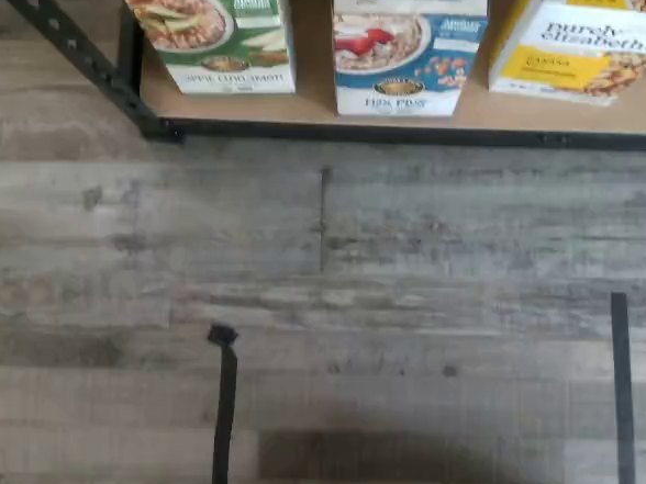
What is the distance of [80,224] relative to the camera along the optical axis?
81.7 centimetres

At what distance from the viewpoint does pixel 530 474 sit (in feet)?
2.458

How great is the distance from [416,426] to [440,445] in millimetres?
34

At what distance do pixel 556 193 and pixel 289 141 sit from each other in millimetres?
328

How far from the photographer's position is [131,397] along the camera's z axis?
2.584ft

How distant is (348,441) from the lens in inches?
30.12

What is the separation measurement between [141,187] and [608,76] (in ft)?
1.758

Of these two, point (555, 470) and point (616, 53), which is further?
point (555, 470)

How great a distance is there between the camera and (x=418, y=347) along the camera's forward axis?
77.3cm

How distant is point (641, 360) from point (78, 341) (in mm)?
661

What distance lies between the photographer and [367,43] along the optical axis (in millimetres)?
577

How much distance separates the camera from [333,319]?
78.3 cm

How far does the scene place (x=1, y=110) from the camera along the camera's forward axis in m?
0.842

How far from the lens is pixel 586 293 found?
0.771m

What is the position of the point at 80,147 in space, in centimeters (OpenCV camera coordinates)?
(-29.7, -11.5, 83.0)

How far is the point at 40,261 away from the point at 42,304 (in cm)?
5.2

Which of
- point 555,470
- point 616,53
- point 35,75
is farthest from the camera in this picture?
point 35,75

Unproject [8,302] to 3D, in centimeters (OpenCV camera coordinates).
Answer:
(-37.7, 7.3, 80.9)

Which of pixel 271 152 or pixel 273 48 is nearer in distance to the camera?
pixel 273 48

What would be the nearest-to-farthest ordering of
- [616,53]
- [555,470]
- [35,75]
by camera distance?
[616,53] < [555,470] < [35,75]

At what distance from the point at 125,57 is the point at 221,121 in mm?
116

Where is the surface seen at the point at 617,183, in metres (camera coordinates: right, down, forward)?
(0.352, -0.069, 0.788)
